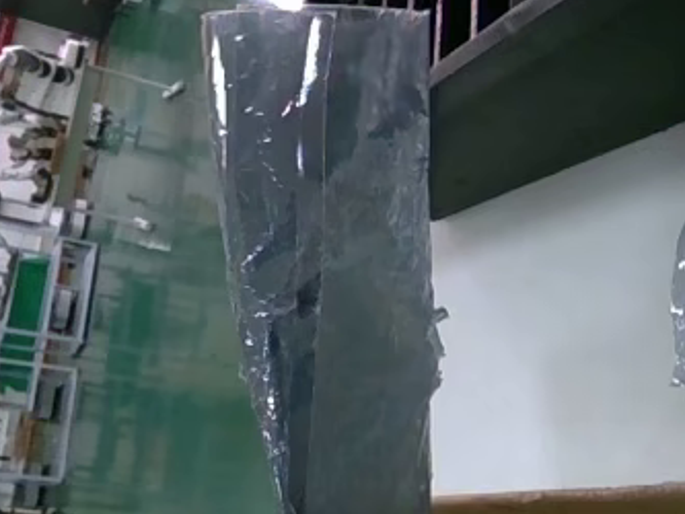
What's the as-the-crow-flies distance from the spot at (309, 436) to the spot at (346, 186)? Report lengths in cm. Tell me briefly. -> Measured in 3D, the distance from the spot at (309, 436) to the spot at (346, 186) is 5.6 cm.
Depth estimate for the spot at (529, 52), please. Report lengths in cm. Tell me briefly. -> Looking through the camera, the spot at (529, 52) is about 41.0 cm away.
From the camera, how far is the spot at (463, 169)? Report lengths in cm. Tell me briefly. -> The range from the camera to the spot at (463, 169) is 56.5 cm.
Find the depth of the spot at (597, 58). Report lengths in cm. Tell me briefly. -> In camera coordinates, the spot at (597, 58) has a depth of 41.1 cm.
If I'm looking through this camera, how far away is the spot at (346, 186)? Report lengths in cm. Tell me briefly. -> Seen from the camera, the spot at (346, 186) lies at a depth of 18.4 cm.
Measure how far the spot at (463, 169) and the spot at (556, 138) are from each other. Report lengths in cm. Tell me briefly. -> The spot at (463, 169) and the spot at (556, 138) are 7.6 cm apart.
